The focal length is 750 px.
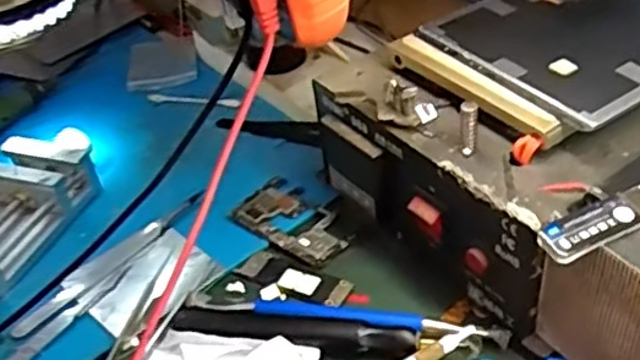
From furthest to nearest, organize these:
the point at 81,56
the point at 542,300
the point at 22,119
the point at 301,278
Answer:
the point at 81,56 → the point at 22,119 → the point at 301,278 → the point at 542,300

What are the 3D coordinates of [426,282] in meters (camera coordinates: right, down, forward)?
(0.059, 0.056, 0.406)

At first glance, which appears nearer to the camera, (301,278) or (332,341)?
(332,341)

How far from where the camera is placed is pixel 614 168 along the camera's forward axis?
333mm

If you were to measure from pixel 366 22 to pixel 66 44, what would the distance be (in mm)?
244

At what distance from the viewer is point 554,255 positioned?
289 millimetres

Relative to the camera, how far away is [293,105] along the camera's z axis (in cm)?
52.4

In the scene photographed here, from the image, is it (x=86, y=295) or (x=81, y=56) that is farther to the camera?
(x=81, y=56)

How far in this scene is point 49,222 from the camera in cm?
47.2

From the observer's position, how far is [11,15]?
40.8cm

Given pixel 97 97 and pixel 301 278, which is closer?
pixel 301 278

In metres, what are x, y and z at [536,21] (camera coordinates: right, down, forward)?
(0.120, -0.088, 0.401)

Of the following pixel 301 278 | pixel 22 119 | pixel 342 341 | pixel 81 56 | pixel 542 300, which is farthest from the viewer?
pixel 81 56

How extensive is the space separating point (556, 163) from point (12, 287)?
303 mm

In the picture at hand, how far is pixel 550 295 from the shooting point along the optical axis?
13.09 inches

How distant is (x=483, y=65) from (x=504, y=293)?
11.4cm

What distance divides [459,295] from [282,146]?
18.0 centimetres

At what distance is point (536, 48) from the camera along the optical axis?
382mm

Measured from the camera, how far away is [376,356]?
1.203 ft

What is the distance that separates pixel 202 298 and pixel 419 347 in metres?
0.123

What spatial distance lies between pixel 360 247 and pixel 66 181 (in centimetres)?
18.3

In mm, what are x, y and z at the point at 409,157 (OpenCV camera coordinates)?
(45, -11, 372)

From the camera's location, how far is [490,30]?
0.400 meters
